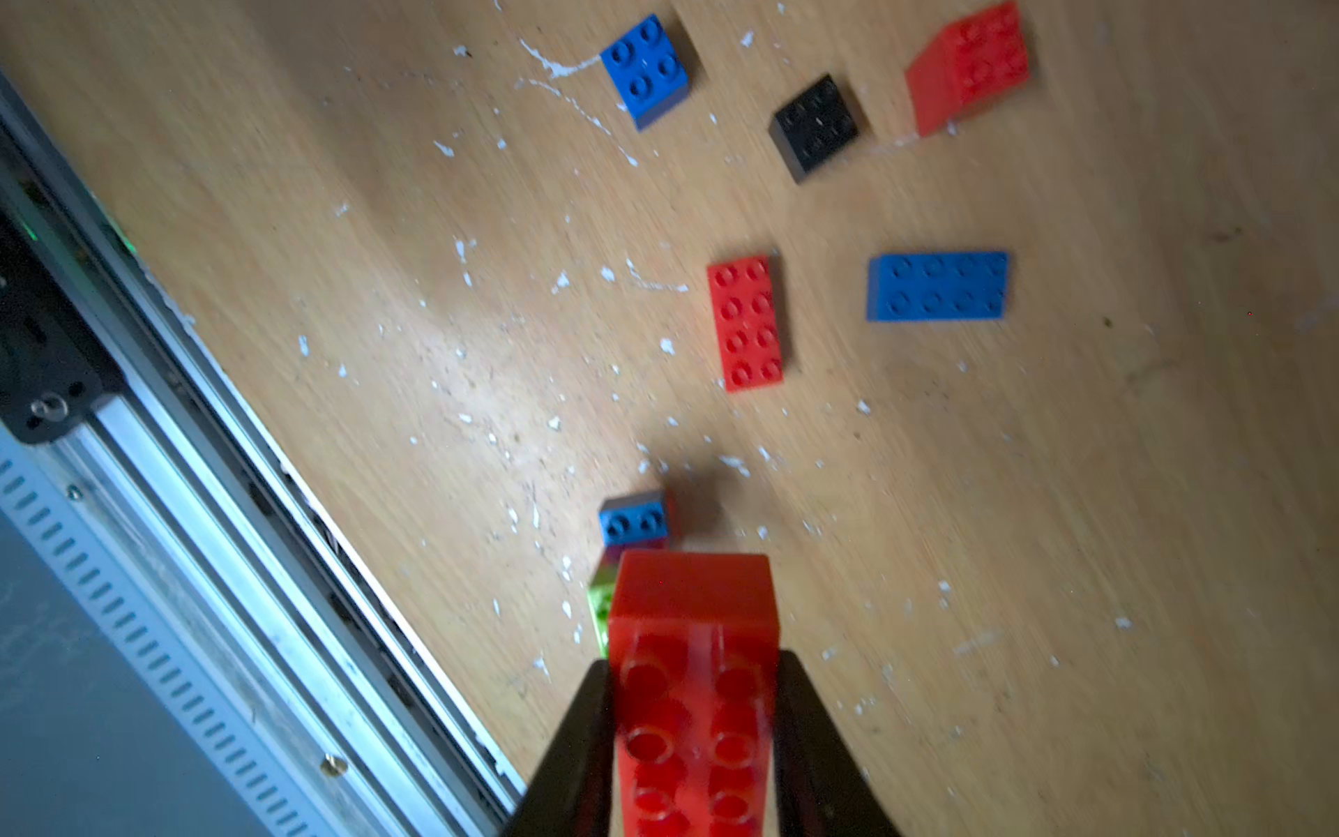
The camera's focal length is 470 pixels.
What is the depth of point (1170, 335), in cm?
25.5
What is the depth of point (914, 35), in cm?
23.3
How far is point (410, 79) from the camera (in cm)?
24.6
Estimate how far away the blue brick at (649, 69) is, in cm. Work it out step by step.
Real size ≈ 3.1 cm
Opposite edges: (616, 88), (676, 56)
Apparent size = sqrt((676 - 616)^2 + (88 - 56)^2) = 68 px
Distance = focal length * real size / apparent size = 470 * 3.1 / 68 = 21.4 cm
